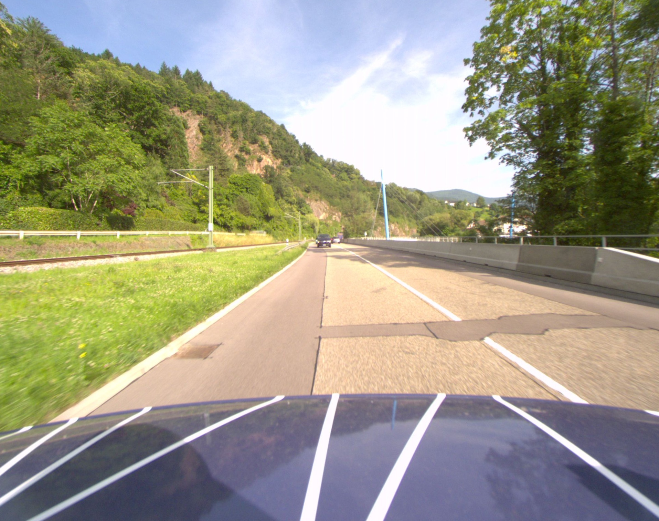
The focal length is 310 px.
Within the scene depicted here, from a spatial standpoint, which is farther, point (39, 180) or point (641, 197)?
point (39, 180)

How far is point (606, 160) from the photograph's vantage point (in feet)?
37.1

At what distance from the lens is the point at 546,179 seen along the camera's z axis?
17.4 meters

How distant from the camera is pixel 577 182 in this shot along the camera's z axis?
13778mm

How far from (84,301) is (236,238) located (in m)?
46.4

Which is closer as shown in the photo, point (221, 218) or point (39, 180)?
point (39, 180)

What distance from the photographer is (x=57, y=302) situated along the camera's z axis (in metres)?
6.47

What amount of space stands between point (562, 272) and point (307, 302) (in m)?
6.97

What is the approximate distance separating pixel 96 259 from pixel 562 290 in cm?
2259

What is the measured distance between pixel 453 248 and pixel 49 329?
15.5 meters

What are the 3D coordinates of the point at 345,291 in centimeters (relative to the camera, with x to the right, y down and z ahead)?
(48, 91, 955)

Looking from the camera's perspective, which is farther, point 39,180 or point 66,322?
point 39,180

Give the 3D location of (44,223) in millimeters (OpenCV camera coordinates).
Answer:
(-21659, -2876, 24133)

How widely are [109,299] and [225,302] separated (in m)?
2.59

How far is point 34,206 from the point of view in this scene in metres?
27.3

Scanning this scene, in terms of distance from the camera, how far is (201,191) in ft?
208

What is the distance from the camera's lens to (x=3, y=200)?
2529cm

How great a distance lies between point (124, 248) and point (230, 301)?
78.8ft

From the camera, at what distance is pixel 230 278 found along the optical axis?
36.9 ft

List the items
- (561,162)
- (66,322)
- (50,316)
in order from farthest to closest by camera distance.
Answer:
(561,162), (50,316), (66,322)

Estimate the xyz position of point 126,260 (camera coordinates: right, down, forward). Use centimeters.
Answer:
(-1236, -3, 1937)

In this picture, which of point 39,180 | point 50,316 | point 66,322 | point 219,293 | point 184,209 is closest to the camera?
point 66,322

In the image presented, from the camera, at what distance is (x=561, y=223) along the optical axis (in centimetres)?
1658
